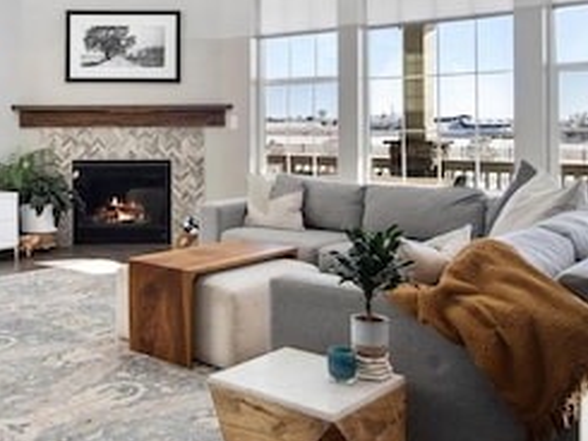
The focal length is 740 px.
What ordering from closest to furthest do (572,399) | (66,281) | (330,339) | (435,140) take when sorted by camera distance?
(572,399), (330,339), (66,281), (435,140)

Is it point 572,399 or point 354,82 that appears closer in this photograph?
point 572,399

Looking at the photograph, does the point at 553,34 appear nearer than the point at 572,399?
No

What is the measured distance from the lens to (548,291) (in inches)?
91.8

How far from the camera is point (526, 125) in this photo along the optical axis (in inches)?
234

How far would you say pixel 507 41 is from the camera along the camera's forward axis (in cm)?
603

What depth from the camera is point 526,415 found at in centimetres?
230

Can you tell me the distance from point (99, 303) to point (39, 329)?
0.71m

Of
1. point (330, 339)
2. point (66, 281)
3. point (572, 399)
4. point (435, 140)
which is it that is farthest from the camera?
point (435, 140)

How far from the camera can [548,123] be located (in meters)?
5.93

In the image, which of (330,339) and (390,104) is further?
(390,104)

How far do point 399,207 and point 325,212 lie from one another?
0.57 m

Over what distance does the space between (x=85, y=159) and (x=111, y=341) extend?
142 inches

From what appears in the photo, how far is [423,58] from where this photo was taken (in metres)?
6.43

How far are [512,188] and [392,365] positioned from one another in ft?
9.45

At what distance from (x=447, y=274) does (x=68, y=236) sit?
530 centimetres

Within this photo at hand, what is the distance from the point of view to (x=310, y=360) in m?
2.46

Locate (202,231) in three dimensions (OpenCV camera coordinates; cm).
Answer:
(-73, 8, 579)

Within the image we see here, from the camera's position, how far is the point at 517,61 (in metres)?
5.94

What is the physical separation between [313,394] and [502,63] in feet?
14.8

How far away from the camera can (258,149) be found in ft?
24.1

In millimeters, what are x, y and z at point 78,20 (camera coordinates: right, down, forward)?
(-2137, -1996, 7026)

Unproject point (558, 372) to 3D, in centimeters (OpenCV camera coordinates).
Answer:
(68, 40, 224)
